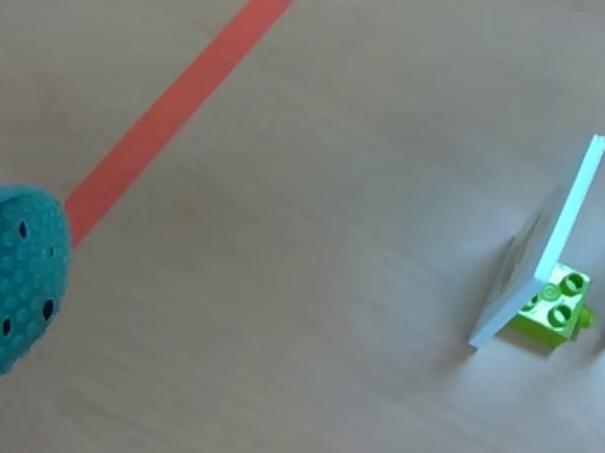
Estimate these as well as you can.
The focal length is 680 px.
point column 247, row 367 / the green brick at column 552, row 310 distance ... 0.137 metres
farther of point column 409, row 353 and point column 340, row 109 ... Point column 340, row 109
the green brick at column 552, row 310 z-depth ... 0.289 metres
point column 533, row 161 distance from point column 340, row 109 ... 0.104 metres
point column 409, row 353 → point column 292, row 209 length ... 0.090 metres
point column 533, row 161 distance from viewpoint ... 0.337 metres
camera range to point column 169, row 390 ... 0.305 metres
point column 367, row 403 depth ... 0.298 metres
